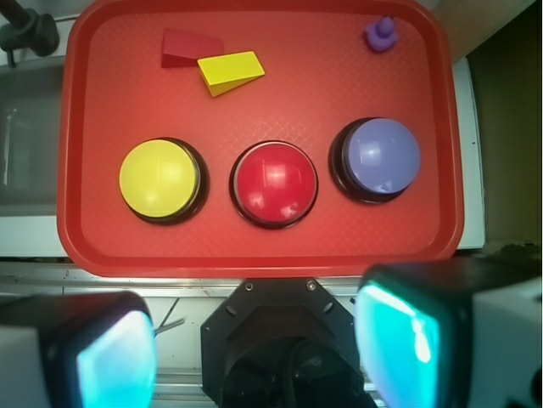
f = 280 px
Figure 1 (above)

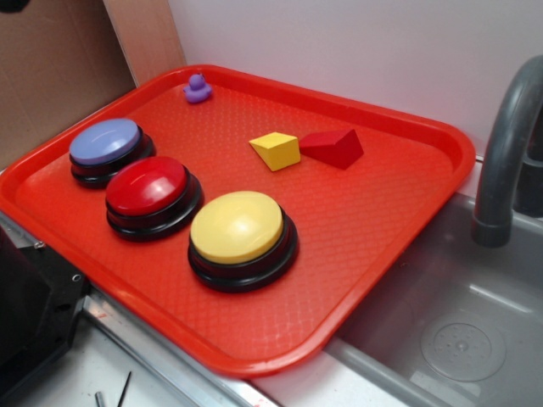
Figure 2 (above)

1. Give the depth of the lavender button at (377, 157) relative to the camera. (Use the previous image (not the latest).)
Roughly 259 millimetres from the viewpoint.
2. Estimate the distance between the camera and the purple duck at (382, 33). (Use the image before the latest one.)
Roughly 282 millimetres from the viewpoint.
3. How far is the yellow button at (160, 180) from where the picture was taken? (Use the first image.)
Roughly 253 millimetres.
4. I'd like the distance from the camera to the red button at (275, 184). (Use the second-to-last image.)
Maybe 257 millimetres.
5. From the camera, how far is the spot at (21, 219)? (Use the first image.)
Depth: 295 millimetres.
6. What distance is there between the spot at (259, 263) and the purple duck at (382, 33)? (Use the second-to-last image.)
Just about 272 millimetres.
